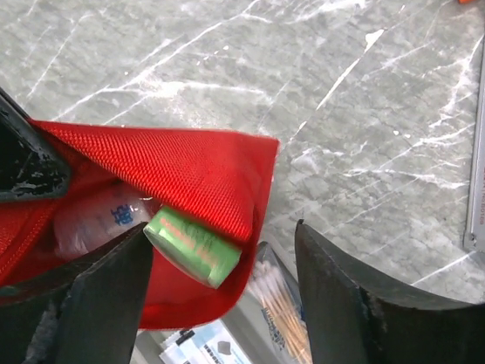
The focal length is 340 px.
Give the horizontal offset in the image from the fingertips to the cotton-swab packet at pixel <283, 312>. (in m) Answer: Roughly 0.045 m to the right.
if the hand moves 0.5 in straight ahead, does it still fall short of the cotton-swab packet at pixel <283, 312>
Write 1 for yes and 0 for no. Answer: 1
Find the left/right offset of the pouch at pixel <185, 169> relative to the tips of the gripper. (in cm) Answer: Estimate: 1.2 cm to the left.
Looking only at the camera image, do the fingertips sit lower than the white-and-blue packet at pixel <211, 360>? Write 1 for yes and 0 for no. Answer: 0.
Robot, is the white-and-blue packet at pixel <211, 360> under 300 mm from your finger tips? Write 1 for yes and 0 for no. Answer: 1
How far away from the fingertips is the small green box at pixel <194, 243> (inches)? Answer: Around 1.2 in to the small green box at pixel <194, 243>.
